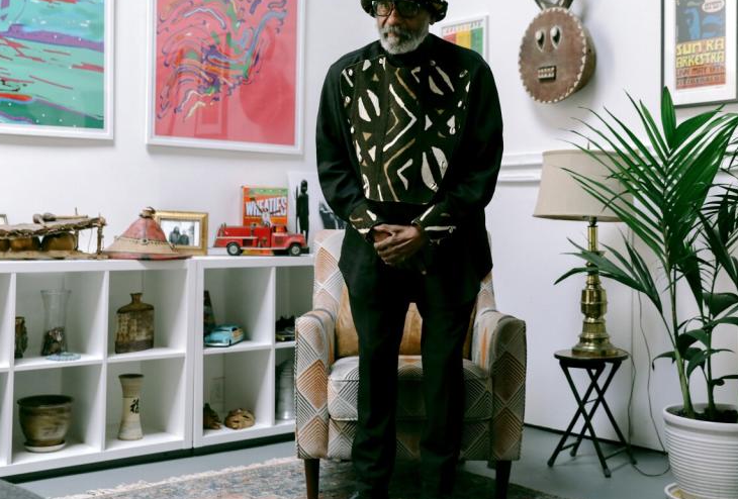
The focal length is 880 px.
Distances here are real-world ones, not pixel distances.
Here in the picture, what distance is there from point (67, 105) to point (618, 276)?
2229mm

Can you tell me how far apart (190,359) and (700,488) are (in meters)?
1.93

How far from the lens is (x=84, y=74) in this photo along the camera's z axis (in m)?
3.59

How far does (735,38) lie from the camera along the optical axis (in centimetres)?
323

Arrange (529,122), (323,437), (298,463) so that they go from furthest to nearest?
(529,122) > (298,463) > (323,437)

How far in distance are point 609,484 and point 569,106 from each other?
1.64 m

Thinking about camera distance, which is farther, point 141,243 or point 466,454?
point 141,243

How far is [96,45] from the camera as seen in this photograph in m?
3.62

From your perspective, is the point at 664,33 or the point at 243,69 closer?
the point at 664,33

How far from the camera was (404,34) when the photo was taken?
8.48ft

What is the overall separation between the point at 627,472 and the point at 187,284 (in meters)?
1.82

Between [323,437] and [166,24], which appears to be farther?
[166,24]

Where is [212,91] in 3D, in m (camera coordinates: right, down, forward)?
(-0.70, -0.71, 3.97)

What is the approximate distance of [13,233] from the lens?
3164 millimetres

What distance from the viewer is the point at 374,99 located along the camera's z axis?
2.66m

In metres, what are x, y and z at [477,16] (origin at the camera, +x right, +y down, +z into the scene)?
(0.53, -1.14, 4.26)

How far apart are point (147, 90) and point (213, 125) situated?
34 cm

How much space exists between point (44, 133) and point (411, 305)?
1.58 metres

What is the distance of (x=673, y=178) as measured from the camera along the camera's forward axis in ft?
8.97

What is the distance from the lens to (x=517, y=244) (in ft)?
13.4

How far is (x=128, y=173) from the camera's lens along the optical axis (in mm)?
3745

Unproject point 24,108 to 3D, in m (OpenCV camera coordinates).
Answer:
(-1.33, -0.55, 3.46)

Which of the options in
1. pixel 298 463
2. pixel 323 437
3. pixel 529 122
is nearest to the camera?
pixel 323 437
